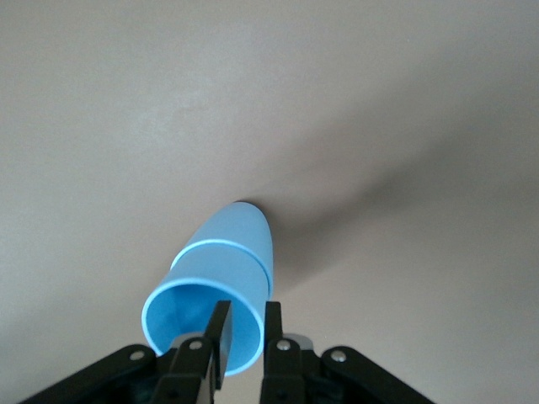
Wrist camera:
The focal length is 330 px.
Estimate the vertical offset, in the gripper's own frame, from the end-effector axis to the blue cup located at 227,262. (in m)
up: 0.023m
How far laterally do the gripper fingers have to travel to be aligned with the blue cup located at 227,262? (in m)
left: 0.014m
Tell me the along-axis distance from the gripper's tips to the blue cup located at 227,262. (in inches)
about 1.0in
